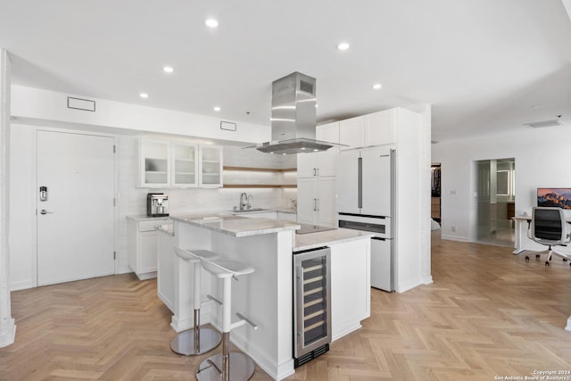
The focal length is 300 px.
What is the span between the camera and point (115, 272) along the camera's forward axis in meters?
4.58

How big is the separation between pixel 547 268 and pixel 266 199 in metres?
5.02

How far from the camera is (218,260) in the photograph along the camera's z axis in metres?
2.54

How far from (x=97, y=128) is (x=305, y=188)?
3191 millimetres

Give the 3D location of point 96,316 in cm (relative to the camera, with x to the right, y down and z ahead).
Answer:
(-195, 130, 309)

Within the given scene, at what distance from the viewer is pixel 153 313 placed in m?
3.16

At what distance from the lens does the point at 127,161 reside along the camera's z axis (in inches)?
184

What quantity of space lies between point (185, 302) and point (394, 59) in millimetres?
2981

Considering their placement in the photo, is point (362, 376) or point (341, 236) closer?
point (362, 376)

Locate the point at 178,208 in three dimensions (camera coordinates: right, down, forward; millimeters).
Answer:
(-1836, 307, 5156)

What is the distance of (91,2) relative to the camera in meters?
1.92

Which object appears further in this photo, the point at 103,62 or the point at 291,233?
the point at 103,62

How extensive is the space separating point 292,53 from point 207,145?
119 inches

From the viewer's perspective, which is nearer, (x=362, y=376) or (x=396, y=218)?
(x=362, y=376)

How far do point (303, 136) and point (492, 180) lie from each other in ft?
19.8

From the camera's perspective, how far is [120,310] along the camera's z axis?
325 cm

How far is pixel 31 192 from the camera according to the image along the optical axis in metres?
3.97

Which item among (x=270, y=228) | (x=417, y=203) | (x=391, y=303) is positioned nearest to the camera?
(x=270, y=228)

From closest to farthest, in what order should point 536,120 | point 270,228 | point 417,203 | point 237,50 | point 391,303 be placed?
point 270,228, point 237,50, point 391,303, point 417,203, point 536,120

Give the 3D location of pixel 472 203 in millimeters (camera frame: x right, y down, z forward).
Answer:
(4407, 316, 7059)

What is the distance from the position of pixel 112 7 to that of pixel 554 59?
12.2 ft

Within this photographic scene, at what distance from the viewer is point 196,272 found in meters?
2.46

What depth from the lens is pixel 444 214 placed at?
7.53 metres
